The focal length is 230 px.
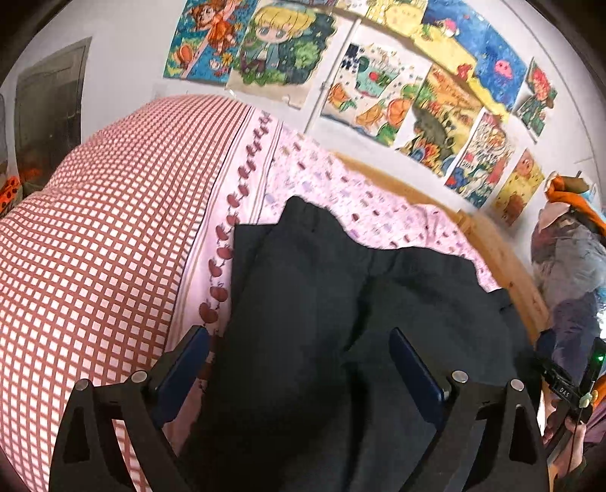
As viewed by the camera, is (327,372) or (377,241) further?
(377,241)

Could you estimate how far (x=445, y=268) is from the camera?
0.715ft

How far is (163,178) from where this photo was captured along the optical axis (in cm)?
20.3

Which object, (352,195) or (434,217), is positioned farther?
(434,217)

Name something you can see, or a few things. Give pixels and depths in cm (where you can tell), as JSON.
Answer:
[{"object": "pink patterned sheet", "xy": [341, 189], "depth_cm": 46.2}, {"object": "red-and-white checked quilt", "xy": [95, 246]}, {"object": "large dark garment", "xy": [303, 295], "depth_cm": 14.9}]

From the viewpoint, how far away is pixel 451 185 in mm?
750

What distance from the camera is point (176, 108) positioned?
26.7cm

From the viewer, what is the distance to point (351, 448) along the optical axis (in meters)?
0.10

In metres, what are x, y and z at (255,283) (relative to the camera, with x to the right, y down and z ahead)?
(-0.027, 0.013, 0.144)

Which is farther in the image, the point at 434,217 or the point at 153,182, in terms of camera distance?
the point at 434,217

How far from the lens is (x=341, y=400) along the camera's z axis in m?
0.12

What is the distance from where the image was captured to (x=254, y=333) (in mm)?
122

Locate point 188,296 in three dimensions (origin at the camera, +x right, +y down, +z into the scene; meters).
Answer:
(-0.091, 0.027, 0.176)

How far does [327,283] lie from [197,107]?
0.35m

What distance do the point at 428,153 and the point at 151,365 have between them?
0.91m

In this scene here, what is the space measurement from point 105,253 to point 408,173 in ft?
2.87

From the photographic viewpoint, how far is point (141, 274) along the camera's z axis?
15.4cm

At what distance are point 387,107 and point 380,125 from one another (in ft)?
0.23
